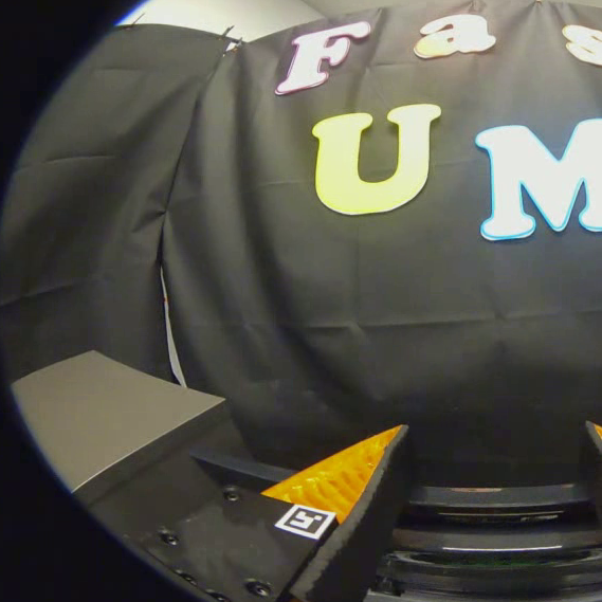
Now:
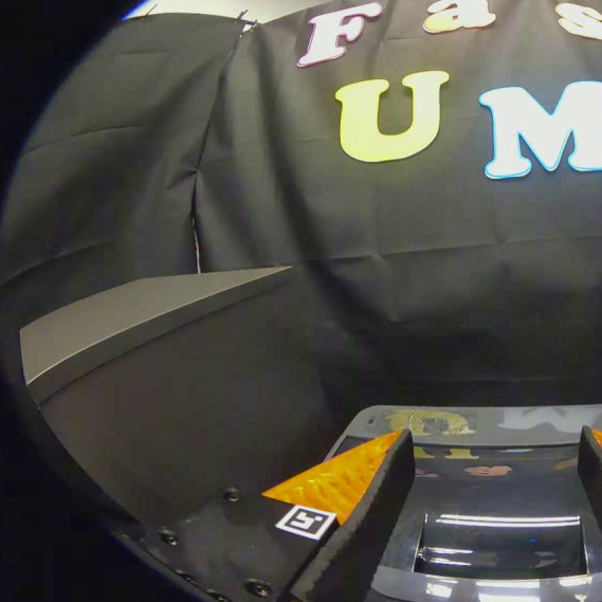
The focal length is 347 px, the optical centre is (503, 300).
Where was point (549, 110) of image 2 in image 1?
[557, 155]
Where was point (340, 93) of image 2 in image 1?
[318, 129]
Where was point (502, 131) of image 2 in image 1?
[501, 181]
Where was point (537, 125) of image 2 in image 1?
[543, 173]
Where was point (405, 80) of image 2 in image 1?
[391, 115]
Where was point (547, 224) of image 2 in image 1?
[553, 294]
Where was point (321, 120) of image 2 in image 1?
[296, 160]
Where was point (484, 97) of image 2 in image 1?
[480, 138]
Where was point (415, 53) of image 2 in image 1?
[404, 82]
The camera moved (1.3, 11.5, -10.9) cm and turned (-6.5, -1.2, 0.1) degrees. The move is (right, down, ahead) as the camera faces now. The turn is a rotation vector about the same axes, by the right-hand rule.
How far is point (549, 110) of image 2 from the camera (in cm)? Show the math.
Match in image 1: (557, 155)
Lens distortion: too large to triangulate
Depth by eye ≈ 75.9 cm
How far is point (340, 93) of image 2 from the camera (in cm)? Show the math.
Match in image 1: (318, 129)
Lens distortion: too large to triangulate
Depth by eye ≈ 74.8 cm
